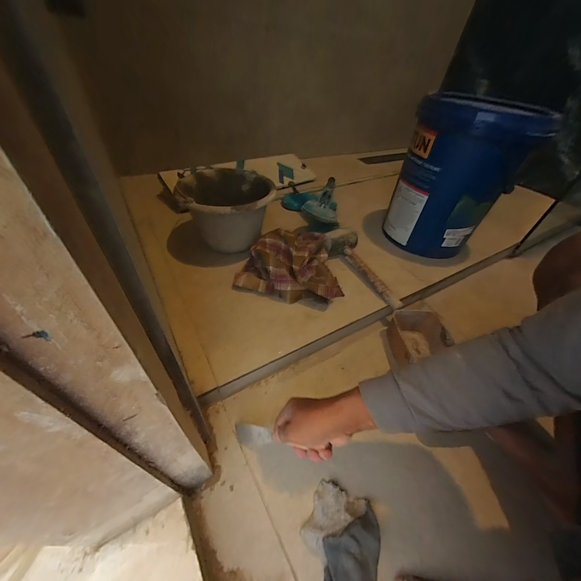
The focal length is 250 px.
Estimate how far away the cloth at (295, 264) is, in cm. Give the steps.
Edge pixels: (233, 278), (344, 295)
True size ~ 29.4 cm
Apparent size = sqrt((344 - 233)**2 + (295 - 278)**2) = 112 px
Distance from the camera = focal length * true size / apparent size = 250 * 29.4 / 112 = 65.6 cm
